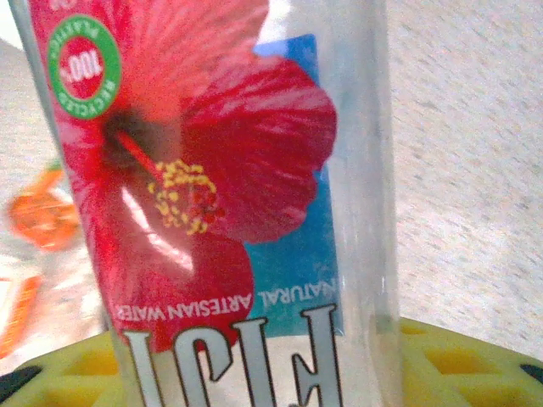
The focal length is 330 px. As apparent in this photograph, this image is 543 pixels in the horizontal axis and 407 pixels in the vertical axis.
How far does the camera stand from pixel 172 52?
0.132 feet

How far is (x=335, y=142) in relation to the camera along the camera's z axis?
4.4cm

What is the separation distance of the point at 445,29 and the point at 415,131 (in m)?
0.09

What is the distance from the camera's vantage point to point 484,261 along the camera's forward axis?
0.781 feet

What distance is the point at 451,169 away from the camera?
0.25 m

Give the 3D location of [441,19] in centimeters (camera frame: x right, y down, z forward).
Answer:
(14.2, -15.8, 27.7)

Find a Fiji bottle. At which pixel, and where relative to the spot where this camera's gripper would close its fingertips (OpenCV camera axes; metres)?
(212,195), offset (-0.009, -0.036, -0.050)

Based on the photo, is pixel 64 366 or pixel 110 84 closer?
pixel 110 84

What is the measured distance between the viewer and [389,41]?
11.15 inches

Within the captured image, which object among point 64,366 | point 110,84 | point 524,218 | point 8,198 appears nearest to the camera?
point 110,84

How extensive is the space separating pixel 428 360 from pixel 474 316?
0.685 ft

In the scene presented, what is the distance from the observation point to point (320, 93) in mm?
43

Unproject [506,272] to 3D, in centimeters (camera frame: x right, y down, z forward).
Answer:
(16.6, 4.7, 23.4)

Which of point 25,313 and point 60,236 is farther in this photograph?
point 25,313

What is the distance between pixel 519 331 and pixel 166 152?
275 mm

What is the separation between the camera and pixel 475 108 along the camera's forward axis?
258 millimetres

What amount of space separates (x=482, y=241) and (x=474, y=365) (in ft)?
0.68

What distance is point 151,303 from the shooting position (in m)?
0.05
